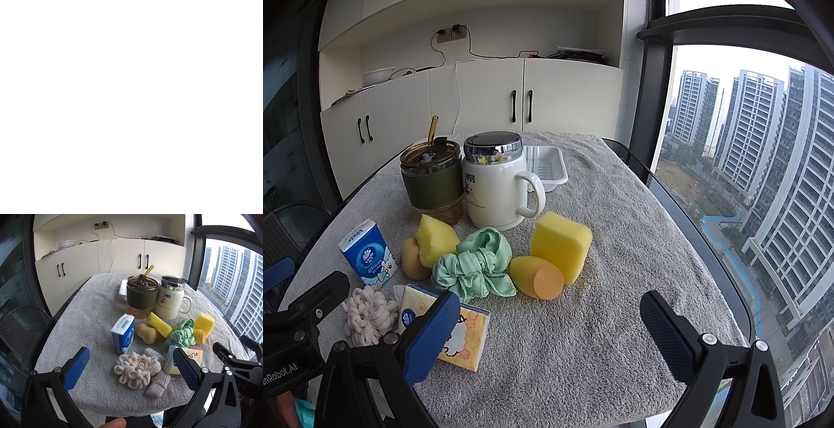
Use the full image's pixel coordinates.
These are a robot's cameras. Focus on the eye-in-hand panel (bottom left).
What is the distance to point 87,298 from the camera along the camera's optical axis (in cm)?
40.6

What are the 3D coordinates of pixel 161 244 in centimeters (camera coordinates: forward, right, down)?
(64.2, 25.1, -61.5)

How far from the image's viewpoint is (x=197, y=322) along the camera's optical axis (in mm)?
232

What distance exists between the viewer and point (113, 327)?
17.3cm

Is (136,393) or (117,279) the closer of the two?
(136,393)

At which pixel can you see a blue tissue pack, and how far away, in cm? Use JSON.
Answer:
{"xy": [123, 336], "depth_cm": 16.8}

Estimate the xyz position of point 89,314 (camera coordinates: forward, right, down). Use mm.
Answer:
(320, -140, -16)

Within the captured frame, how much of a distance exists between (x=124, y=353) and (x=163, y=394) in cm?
11.8

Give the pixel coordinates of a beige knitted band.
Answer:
(159,385)

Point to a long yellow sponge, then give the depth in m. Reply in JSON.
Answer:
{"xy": [159, 325], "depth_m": 0.219}

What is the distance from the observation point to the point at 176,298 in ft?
0.843

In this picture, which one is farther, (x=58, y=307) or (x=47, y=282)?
(x=58, y=307)

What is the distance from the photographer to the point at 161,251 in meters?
0.681

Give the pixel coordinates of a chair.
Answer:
(19, 326)

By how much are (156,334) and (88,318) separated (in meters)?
0.216

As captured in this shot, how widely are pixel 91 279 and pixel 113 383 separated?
2.086ft

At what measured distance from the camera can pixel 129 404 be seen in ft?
0.428

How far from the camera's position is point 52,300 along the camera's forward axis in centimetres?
90.6

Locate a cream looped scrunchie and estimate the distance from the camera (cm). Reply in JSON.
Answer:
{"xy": [137, 369], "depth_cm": 16.0}

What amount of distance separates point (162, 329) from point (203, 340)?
0.425ft

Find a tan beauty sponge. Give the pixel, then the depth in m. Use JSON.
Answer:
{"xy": [147, 335], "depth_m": 0.219}

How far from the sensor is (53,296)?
0.877 metres

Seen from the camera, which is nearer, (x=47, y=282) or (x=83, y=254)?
(x=83, y=254)
